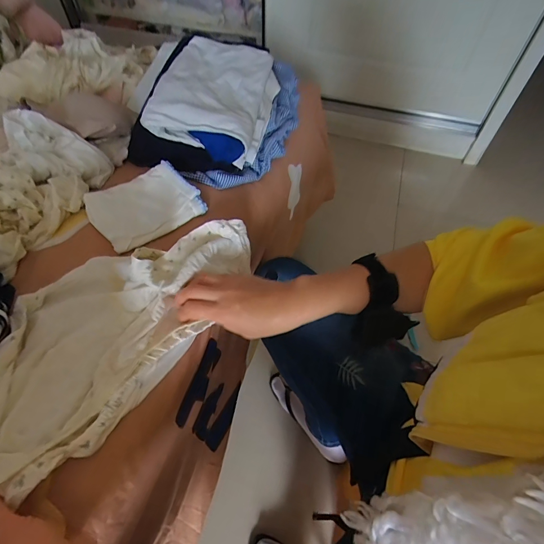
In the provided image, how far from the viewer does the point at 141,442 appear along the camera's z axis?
34.3cm

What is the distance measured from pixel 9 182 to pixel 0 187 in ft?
0.046

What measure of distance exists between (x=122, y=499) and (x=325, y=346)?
0.983 ft

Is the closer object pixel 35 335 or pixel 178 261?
pixel 35 335

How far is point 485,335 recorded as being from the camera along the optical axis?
0.241 metres

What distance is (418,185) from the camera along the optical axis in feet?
5.046

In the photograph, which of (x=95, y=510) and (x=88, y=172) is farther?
(x=88, y=172)

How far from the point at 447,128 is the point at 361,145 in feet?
1.132

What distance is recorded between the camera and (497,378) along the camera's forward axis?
20.9 cm

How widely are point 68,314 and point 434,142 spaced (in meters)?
1.394

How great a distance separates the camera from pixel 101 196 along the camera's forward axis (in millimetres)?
467

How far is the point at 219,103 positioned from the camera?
20.12 inches

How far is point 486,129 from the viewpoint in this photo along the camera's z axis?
131.7 centimetres

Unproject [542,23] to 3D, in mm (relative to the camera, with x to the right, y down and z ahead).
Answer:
(918, -844, 1115)

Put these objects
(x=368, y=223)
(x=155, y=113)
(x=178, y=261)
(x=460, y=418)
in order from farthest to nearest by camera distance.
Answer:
1. (x=368, y=223)
2. (x=155, y=113)
3. (x=178, y=261)
4. (x=460, y=418)

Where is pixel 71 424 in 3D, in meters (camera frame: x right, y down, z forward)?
(-0.187, 0.142, 0.306)

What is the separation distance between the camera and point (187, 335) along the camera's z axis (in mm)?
386

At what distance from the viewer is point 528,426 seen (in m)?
0.176

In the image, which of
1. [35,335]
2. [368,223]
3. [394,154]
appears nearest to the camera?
[35,335]

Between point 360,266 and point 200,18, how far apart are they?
145.5 centimetres

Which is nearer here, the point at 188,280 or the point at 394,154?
the point at 188,280

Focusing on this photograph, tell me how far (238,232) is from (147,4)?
57.58 inches

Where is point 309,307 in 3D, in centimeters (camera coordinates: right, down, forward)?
(4.2, 4.1, 37.2)
